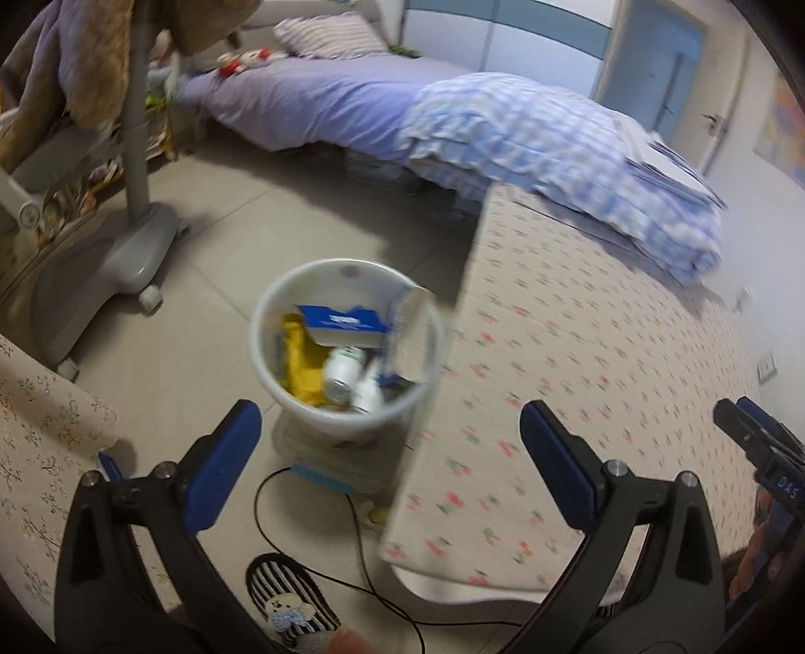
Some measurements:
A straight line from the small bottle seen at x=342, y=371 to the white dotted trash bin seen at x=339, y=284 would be 110 mm long.
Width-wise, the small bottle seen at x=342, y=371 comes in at 36 mm.
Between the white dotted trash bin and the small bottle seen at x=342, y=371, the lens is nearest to the small bottle.
